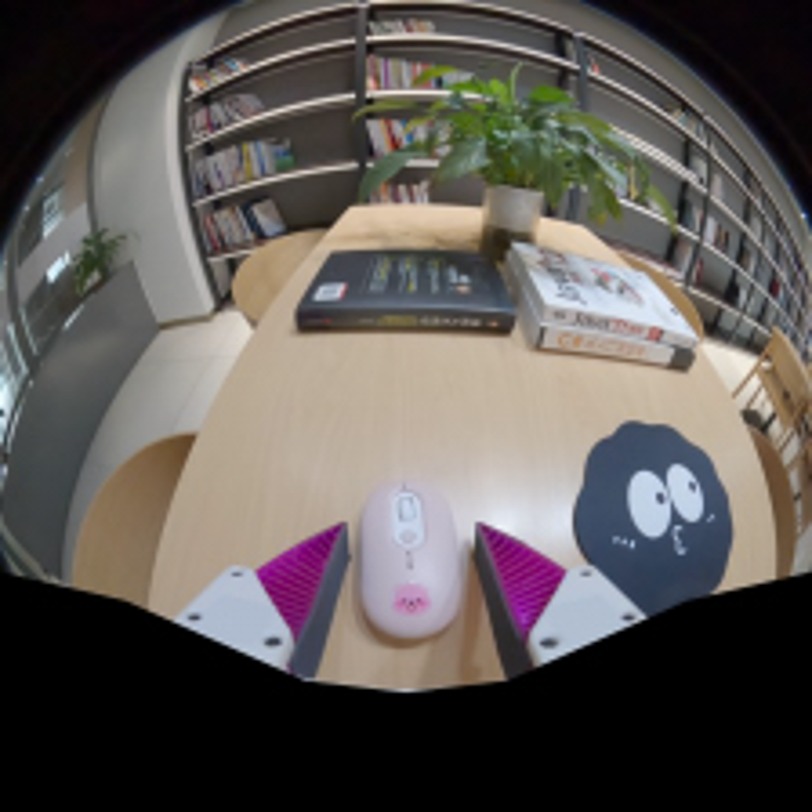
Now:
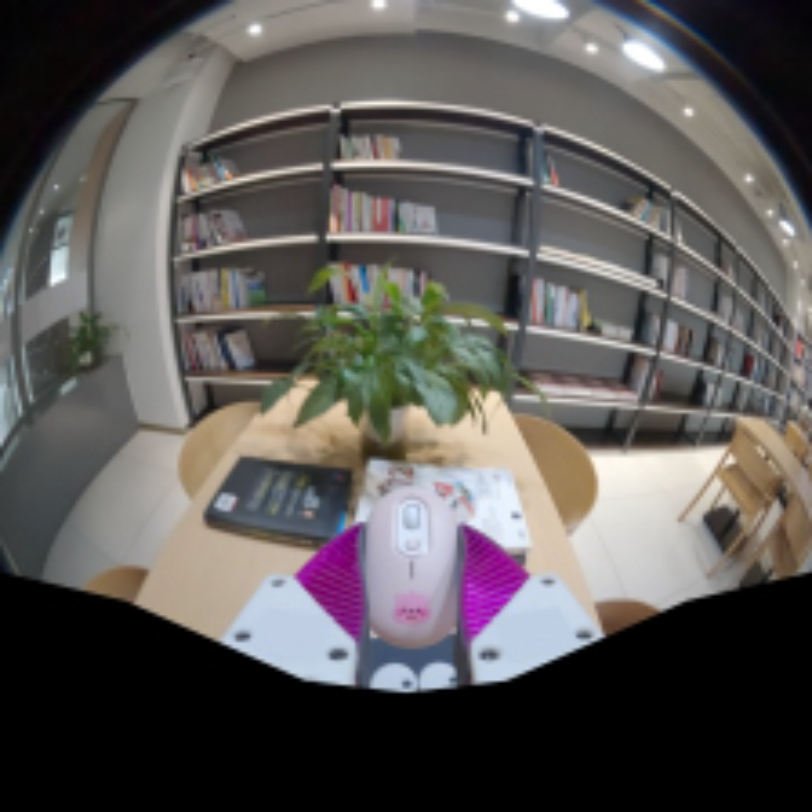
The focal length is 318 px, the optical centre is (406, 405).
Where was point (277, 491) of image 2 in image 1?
[405, 271]
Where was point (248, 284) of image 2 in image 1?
[274, 152]
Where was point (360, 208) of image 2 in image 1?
[399, 72]
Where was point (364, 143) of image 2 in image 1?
[396, 24]
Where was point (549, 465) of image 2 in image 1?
hidden
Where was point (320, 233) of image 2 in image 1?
[358, 92]
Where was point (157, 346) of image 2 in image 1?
[174, 235]
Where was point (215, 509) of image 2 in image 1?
[315, 302]
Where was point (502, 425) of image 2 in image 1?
[602, 250]
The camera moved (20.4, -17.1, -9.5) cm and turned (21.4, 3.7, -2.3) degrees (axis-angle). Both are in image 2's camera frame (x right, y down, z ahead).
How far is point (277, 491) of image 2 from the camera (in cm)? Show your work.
In image 1: (405, 271)
Lens distortion: too large to triangulate
Estimated depth: about 51.5 cm
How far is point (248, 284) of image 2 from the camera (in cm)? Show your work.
In image 1: (274, 152)
Lens distortion: too large to triangulate
Estimated depth: about 172.5 cm
